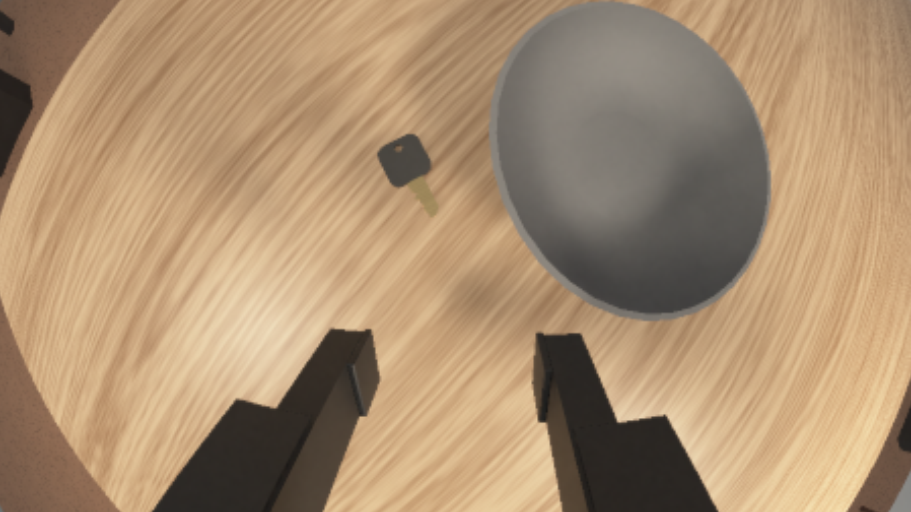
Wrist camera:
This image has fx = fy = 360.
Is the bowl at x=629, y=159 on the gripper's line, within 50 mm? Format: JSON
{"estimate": false}
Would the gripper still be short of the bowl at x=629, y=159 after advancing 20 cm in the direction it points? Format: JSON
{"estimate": false}
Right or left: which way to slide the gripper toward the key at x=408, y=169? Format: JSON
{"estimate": "left"}
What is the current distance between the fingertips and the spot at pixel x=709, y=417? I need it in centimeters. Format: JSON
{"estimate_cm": 18.7}
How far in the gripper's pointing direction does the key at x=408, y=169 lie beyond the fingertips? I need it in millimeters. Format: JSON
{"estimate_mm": 79}
